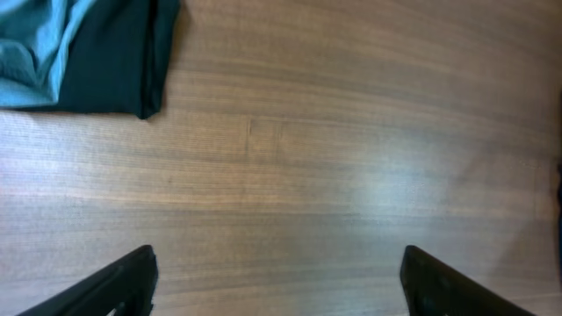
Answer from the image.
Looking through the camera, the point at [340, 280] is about 33.8 centimeters away.
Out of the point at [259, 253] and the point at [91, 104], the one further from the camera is the point at [259, 253].
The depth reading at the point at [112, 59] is 23.9 centimeters.
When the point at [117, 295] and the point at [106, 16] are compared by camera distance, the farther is the point at [106, 16].
